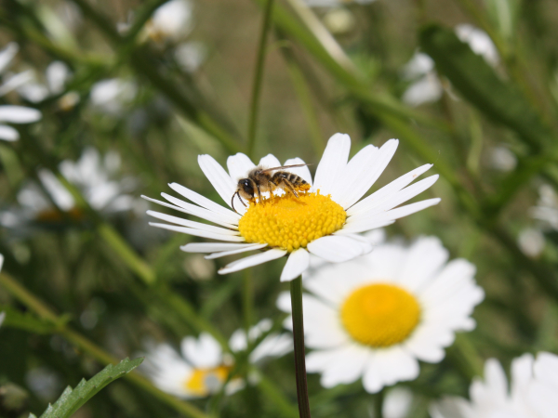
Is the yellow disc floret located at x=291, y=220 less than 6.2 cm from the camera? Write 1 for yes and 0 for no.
0
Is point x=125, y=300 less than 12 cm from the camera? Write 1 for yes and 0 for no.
0
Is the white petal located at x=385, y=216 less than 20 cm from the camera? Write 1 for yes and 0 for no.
1
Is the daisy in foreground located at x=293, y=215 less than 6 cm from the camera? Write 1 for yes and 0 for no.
0
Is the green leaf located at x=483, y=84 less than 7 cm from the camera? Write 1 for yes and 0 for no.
0
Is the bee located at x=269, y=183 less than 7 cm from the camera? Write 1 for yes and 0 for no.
0
